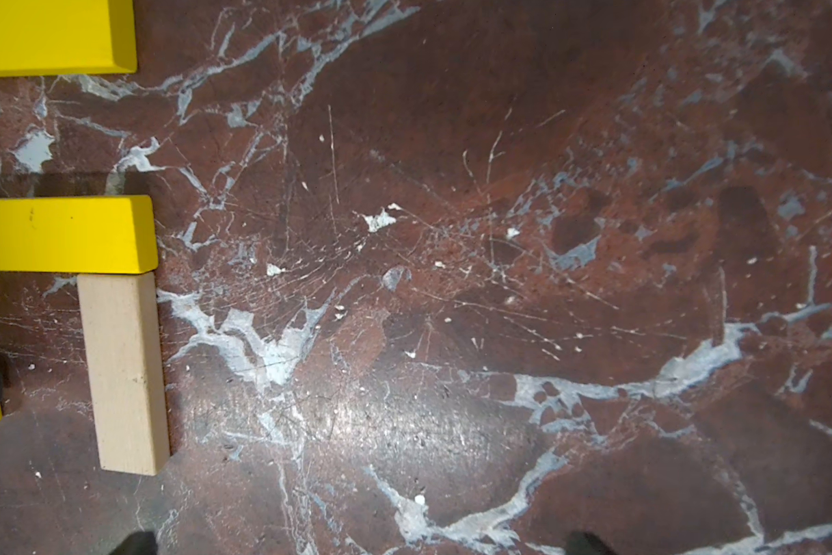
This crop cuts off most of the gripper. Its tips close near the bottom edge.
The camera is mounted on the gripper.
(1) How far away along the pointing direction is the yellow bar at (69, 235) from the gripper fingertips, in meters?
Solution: 0.120m
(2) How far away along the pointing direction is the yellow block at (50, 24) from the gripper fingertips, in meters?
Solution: 0.136m
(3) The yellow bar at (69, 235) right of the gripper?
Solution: no
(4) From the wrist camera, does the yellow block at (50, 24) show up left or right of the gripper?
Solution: left
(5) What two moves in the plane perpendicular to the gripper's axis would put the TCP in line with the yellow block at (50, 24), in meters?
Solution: 0.120m left and 0.093m up
